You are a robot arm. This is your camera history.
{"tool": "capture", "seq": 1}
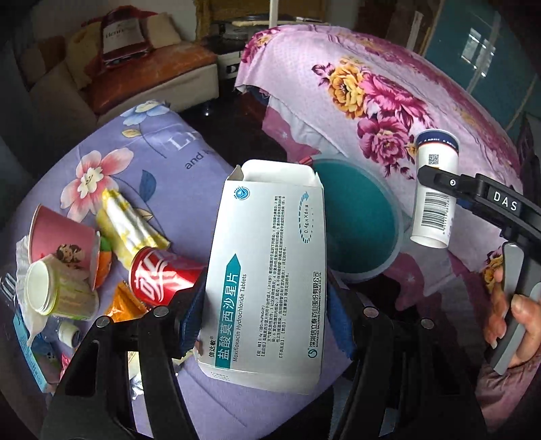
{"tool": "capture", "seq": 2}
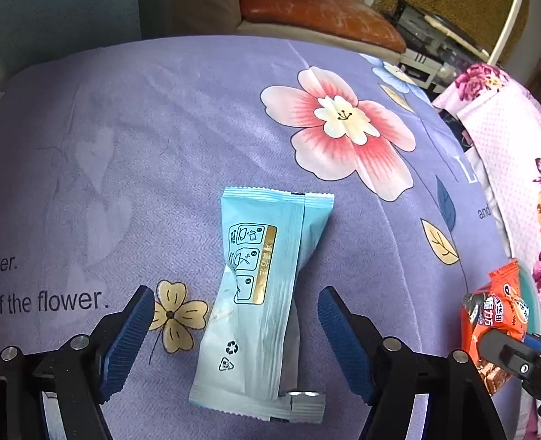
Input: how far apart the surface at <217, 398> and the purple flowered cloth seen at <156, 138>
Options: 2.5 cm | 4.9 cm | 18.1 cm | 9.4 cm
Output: 18.1 cm
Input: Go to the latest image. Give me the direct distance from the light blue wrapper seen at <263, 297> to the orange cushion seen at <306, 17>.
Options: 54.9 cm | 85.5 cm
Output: 85.5 cm
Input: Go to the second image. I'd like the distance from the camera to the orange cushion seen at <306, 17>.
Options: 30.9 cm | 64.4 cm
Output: 64.4 cm
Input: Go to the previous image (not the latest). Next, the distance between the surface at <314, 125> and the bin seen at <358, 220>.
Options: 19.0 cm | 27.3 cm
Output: 27.3 cm
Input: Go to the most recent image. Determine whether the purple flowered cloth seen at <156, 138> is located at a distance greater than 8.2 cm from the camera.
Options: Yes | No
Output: Yes
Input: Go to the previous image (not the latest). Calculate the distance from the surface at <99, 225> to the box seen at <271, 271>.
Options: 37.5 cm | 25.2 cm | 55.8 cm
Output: 25.2 cm
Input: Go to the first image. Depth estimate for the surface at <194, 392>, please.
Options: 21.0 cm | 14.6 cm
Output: 14.6 cm
